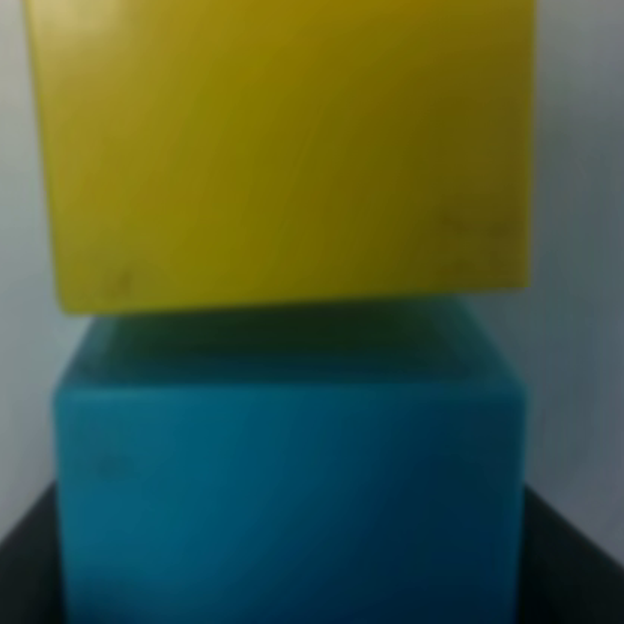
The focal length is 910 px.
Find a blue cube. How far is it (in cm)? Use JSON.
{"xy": [289, 490], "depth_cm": 8.4}
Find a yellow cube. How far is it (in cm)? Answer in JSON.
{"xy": [281, 99], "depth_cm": 7.3}
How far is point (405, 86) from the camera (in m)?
0.072
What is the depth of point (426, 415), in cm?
8.1
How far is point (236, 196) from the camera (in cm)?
7.4
